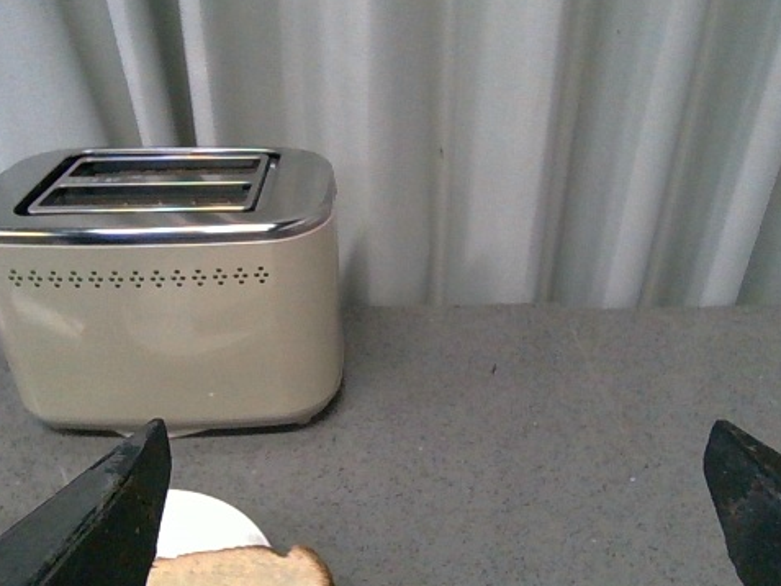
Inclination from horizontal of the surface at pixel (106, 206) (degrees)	1
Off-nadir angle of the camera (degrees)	60
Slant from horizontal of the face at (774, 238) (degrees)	89
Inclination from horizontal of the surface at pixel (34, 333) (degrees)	87
